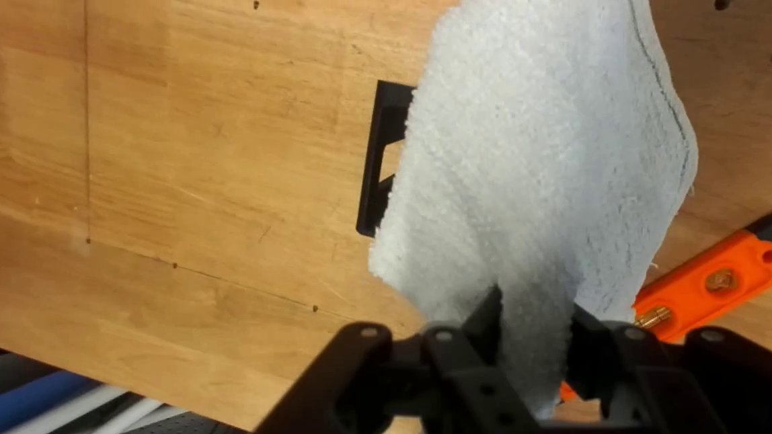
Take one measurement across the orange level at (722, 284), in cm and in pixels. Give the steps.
True span ≈ 4.4 cm
Endpoints: (704, 251), (735, 306)
Apparent span = sqrt((735 - 704)^2 + (306 - 251)^2) = 63 px
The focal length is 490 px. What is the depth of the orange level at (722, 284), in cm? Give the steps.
Distance = focal length * true span / apparent span = 490 * 4.4 / 63 = 34.2 cm
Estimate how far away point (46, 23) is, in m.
0.400
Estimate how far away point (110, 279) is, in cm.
45.7
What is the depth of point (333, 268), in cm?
41.3
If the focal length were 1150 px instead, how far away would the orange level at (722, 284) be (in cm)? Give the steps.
Distance = focal length * true span / apparent span = 1150 * 4.4 / 63 = 80.3 cm
